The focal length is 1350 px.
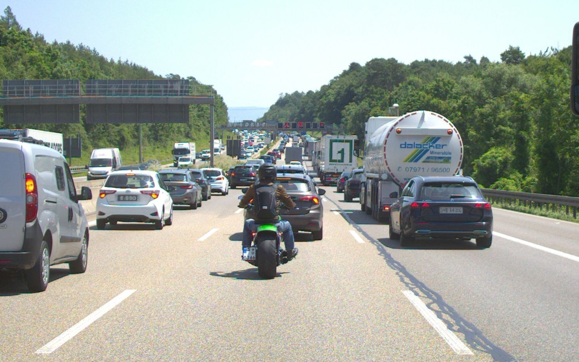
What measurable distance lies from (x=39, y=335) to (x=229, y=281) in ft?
20.5

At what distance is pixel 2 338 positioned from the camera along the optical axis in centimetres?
1211

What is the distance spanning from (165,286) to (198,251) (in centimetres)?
725

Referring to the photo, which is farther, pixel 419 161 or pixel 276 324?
pixel 419 161

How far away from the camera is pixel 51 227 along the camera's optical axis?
644 inches

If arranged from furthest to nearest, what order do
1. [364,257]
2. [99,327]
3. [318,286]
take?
[364,257], [318,286], [99,327]

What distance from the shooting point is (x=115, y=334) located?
12568 mm

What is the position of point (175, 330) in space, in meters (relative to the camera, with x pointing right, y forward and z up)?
(-1.09, 12.94, -1.42)

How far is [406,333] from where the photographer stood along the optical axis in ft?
41.9

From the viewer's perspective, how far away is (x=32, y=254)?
15.7 m

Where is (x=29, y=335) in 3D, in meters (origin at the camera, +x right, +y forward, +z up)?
(-2.38, 12.44, -1.41)

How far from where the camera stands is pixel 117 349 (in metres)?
11.5

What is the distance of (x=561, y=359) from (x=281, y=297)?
560cm

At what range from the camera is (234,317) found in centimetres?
1411

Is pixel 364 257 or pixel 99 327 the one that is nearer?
pixel 99 327

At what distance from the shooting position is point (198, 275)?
19357 mm

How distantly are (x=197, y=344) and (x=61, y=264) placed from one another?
6053 mm

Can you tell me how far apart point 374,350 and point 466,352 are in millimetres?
786

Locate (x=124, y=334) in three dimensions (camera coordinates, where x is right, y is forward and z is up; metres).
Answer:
(-1.52, 12.41, -1.40)

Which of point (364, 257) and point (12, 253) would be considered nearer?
point (12, 253)

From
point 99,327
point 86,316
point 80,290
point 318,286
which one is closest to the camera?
point 99,327

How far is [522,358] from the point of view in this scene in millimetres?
11087

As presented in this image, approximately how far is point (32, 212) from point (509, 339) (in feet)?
20.4
